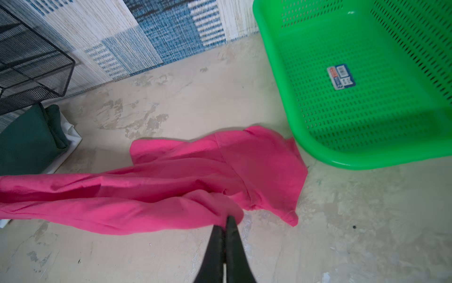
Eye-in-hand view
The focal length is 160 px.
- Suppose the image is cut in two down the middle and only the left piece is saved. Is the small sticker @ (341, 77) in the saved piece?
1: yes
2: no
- 2
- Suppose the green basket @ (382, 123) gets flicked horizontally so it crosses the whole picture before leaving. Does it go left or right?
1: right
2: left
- 2
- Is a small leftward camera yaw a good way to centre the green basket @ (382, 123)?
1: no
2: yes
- 1
